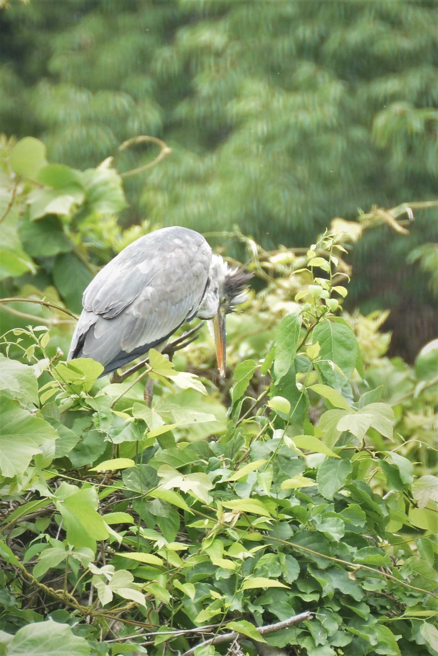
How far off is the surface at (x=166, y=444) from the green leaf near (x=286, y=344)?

0.28 meters.

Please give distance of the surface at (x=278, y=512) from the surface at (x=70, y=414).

0.41 meters.

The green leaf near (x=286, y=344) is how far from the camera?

1.87 meters.

